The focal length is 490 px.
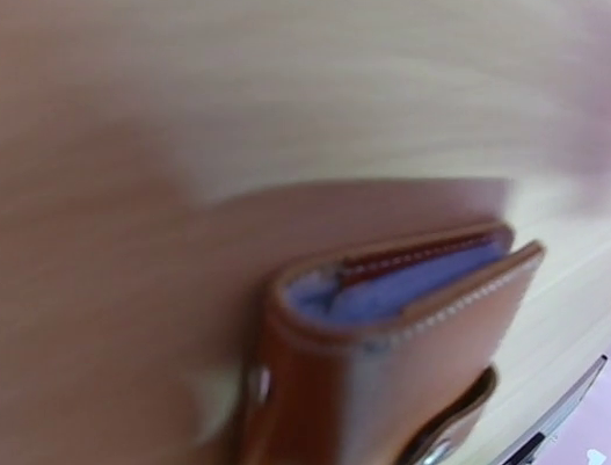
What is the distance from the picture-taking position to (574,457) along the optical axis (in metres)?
0.603

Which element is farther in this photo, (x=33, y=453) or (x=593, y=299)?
(x=593, y=299)

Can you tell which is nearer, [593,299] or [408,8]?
[408,8]

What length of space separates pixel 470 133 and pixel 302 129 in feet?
0.134

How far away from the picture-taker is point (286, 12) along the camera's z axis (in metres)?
0.055

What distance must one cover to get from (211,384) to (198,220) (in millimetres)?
32

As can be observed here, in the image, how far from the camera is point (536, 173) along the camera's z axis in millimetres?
116

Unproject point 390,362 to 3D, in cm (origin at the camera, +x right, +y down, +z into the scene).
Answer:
(1.3, 2.0, 7.2)

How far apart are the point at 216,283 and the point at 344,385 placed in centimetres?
2.4

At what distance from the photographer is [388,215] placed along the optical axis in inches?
3.37

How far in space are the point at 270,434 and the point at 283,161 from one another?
45 millimetres

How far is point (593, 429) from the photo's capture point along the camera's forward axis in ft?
1.911

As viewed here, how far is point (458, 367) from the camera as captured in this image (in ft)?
0.323

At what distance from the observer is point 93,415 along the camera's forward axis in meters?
0.066

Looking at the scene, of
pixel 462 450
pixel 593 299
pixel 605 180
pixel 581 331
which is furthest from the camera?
pixel 581 331

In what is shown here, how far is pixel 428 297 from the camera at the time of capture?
0.258 ft

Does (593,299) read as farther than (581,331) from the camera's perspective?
No

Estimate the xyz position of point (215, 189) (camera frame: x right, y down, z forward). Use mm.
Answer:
(-11, -6, 61)

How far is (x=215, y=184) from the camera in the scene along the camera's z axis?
6.1 centimetres

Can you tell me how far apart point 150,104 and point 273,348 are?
40 mm

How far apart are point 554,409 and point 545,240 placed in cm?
35.0

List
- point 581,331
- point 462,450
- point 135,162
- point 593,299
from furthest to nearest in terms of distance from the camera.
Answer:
point 581,331 → point 593,299 → point 462,450 → point 135,162

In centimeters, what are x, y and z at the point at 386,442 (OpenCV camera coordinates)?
(1.7, 4.2, 9.2)
